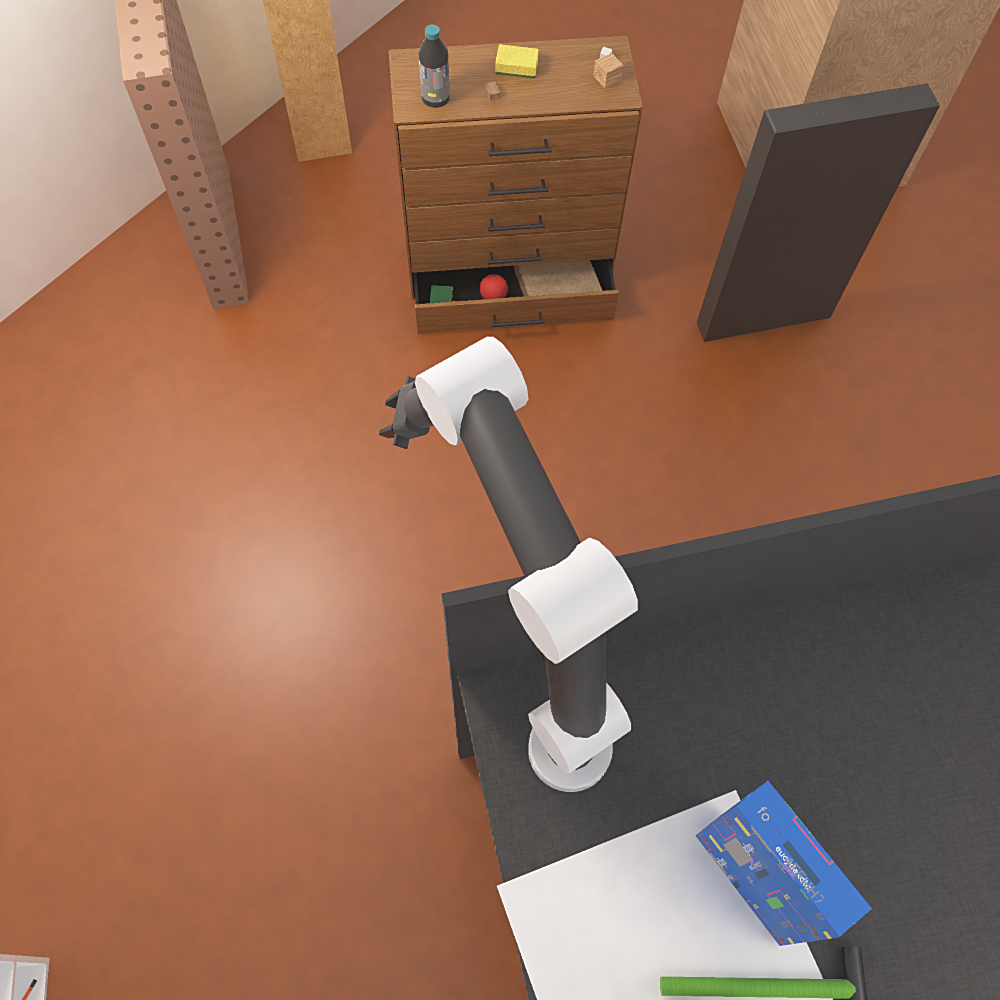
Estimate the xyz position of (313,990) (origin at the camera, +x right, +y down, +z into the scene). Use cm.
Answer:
(-38.0, 99.9, 210.6)

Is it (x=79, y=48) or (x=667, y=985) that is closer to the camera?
(x=667, y=985)

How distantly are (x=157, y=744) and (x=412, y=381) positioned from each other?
1284 mm

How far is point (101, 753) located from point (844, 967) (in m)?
1.61

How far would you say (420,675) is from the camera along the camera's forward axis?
7.843ft

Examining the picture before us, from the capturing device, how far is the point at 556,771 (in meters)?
1.58

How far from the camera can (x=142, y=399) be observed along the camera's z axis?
2.69 metres

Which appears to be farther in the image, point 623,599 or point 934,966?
point 934,966

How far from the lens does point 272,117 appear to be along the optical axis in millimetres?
3122

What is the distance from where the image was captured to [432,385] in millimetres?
1262

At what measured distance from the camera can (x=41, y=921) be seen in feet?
7.07

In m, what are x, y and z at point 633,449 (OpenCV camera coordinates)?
(0.342, -0.130, 2.653)

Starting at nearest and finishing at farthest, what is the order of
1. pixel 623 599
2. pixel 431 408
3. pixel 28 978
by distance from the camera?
pixel 623 599, pixel 431 408, pixel 28 978

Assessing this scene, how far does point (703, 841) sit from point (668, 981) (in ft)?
0.66

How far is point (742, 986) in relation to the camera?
146.4cm

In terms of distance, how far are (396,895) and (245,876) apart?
324mm

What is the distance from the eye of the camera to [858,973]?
4.830 ft
